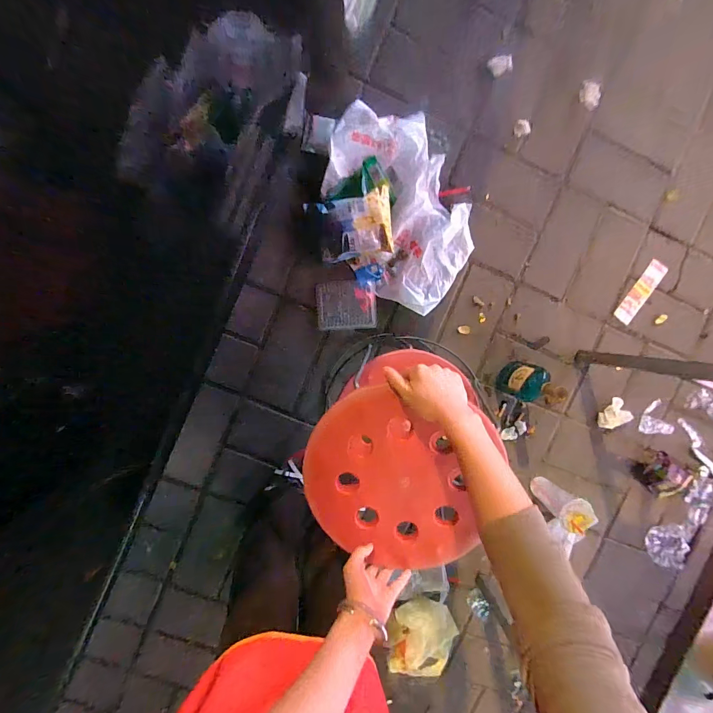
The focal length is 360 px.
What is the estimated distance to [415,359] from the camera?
2.126 ft

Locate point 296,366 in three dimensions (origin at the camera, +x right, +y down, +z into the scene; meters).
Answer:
(-0.142, 0.023, 0.852)

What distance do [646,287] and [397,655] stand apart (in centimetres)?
104.6

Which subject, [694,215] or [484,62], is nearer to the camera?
[484,62]

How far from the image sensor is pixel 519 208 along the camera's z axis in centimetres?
83.3

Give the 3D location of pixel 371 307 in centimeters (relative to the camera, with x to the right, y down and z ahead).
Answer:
(3.4, -11.3, 83.2)

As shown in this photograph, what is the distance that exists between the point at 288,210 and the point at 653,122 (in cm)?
86.7

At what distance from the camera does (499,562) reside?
0.35 meters

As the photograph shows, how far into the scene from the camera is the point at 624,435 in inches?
35.23

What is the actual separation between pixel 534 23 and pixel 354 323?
71.6cm

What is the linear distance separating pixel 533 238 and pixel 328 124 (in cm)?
52.3

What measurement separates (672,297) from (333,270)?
82.4 centimetres

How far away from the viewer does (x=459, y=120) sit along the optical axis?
0.79m

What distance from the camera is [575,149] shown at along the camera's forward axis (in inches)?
32.22

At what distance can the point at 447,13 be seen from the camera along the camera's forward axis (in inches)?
29.08

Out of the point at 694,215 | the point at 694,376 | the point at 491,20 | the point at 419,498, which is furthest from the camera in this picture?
the point at 694,215

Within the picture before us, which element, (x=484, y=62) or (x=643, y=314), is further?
(x=643, y=314)

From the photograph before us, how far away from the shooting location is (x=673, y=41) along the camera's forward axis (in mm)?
752

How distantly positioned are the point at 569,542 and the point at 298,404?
772 mm

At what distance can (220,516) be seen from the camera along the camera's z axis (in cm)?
84.9

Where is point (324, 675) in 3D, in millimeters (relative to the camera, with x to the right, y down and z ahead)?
(-33, 333, 376)

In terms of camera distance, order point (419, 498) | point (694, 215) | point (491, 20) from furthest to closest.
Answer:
point (694, 215), point (491, 20), point (419, 498)

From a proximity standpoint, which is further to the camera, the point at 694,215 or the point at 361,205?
the point at 694,215
